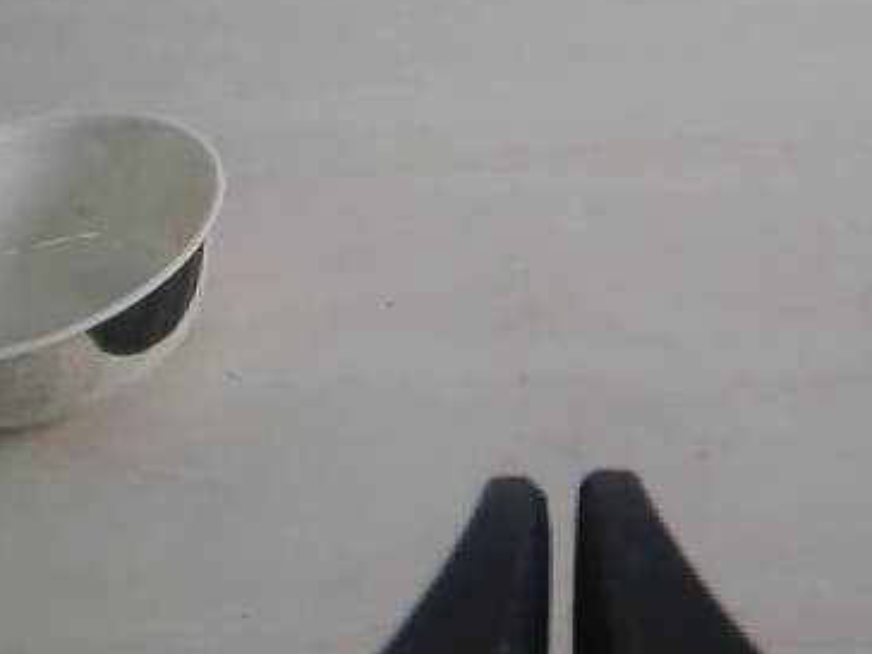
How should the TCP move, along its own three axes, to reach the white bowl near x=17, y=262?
186 mm to the left, 78 mm down, 286 mm forward
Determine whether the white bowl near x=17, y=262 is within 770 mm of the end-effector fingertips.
yep
